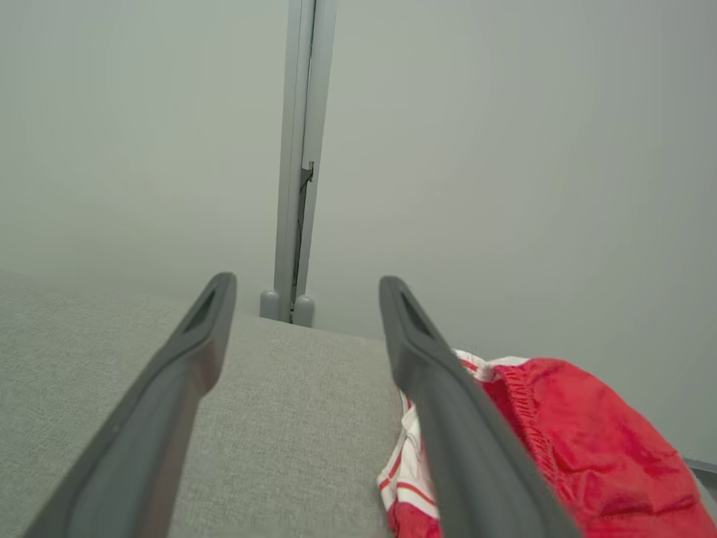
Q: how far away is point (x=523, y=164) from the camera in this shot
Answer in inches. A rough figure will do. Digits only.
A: 23
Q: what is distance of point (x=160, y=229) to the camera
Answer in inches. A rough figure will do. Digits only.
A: 27
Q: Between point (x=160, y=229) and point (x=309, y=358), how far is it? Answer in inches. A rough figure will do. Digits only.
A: 20
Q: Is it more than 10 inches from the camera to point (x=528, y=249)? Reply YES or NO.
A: YES
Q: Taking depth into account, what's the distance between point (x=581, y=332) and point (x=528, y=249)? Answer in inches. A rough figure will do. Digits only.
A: 8
